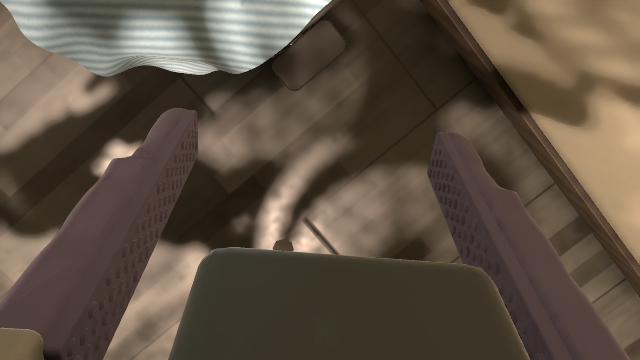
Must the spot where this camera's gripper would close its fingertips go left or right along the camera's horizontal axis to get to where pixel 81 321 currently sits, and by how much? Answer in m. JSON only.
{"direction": "left", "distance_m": 0.039}

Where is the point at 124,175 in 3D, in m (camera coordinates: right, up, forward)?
(-0.049, 0.001, 0.120)

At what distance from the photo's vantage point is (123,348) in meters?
0.733

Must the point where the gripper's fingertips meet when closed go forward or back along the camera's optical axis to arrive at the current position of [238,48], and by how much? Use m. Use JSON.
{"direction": "forward", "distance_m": 0.130}

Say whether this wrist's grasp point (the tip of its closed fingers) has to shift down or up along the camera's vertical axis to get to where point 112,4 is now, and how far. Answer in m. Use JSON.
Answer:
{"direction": "up", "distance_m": 0.088}

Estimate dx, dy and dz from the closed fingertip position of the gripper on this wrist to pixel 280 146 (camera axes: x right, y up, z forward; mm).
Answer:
(-54, 34, 509)

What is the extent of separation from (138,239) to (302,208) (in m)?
0.588

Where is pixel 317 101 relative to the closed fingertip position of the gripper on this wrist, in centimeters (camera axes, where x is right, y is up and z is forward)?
(-0.2, 9.5, 49.8)

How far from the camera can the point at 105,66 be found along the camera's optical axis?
1.047 ft

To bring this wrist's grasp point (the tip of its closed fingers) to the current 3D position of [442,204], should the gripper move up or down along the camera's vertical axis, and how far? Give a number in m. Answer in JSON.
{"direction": "down", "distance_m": 0.021}

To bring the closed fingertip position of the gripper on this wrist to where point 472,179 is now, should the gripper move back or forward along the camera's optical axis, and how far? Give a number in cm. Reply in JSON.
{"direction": "back", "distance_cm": 3.0}

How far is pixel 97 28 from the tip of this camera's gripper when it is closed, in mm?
197

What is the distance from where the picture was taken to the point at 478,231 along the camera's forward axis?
12.2cm

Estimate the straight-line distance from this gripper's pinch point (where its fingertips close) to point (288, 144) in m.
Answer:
0.512

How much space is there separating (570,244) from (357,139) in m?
0.359

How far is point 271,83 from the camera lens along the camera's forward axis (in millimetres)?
659

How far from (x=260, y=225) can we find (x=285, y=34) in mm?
440

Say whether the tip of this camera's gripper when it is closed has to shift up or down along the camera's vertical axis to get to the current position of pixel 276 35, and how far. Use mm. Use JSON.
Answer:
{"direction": "up", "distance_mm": 74}

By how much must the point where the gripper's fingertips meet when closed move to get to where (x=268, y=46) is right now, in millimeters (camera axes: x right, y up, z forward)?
(-30, 69, 128)

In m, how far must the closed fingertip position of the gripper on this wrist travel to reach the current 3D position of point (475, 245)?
0.068
